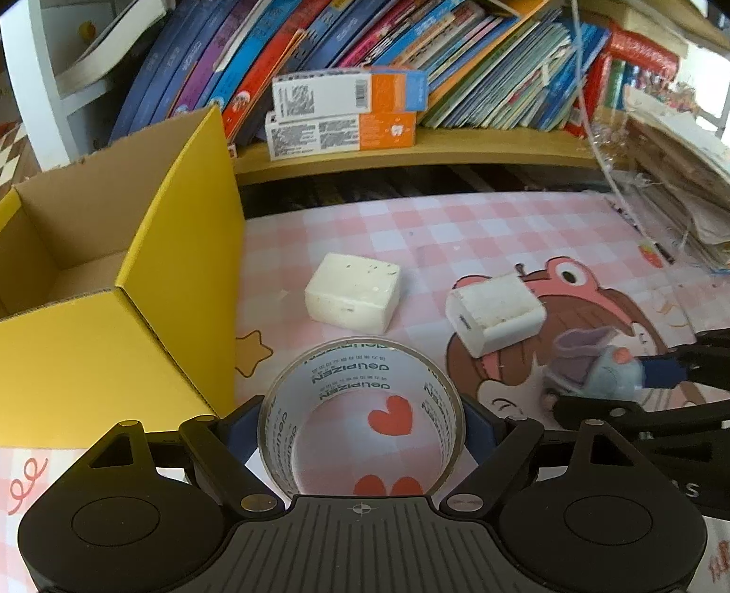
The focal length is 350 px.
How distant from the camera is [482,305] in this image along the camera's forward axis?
203 mm

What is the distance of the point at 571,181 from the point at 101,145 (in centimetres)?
63.2

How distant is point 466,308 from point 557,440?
127 millimetres

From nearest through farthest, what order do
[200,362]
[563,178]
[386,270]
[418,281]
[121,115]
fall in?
[200,362], [386,270], [418,281], [121,115], [563,178]

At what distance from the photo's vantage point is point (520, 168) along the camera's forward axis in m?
0.517

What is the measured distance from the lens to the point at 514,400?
0.187 m

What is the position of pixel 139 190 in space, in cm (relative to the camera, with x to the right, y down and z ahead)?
(-19.8, -9.7, 25.5)

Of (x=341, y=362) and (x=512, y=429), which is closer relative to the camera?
(x=512, y=429)

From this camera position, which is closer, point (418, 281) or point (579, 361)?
point (579, 361)

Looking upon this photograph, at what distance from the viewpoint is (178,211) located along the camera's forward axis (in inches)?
5.62

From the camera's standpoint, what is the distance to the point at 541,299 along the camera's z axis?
0.796 ft

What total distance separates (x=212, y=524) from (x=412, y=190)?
48.2cm

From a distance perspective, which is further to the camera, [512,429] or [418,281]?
[418,281]

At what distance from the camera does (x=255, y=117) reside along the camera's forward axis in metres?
0.323

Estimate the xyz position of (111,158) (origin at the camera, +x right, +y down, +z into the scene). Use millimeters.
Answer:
(-215, -121, 225)

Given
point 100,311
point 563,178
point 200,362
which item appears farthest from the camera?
point 563,178

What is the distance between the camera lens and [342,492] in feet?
0.506

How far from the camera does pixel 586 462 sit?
6.3 cm

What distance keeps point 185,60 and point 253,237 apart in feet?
0.693

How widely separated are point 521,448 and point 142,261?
12.8 centimetres

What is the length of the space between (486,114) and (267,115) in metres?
0.253

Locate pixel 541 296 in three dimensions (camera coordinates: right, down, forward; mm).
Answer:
(135, -1, 245)

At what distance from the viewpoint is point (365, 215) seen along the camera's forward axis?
316 millimetres
